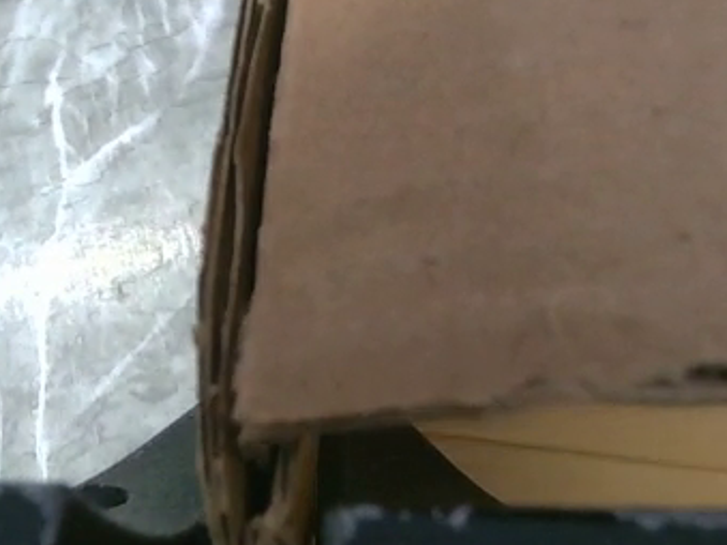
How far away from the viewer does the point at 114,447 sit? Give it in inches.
8.6 in

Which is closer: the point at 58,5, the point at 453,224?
The point at 453,224

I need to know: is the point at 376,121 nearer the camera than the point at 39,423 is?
Yep

